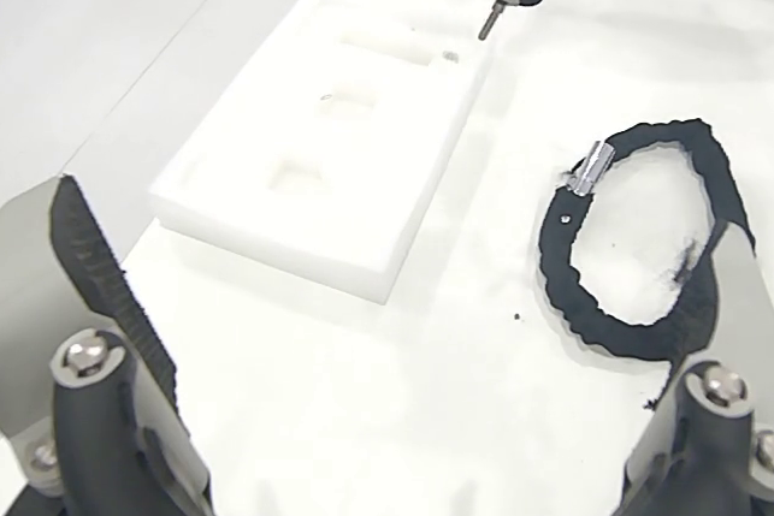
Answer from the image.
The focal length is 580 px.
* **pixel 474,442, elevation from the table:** 0.0 cm
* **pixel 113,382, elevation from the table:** 31.7 cm
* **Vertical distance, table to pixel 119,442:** 31.7 cm
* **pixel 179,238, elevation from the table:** 0.0 cm
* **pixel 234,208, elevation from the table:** 3.5 cm
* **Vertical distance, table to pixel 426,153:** 3.9 cm
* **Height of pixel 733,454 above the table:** 31.6 cm
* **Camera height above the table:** 39.8 cm
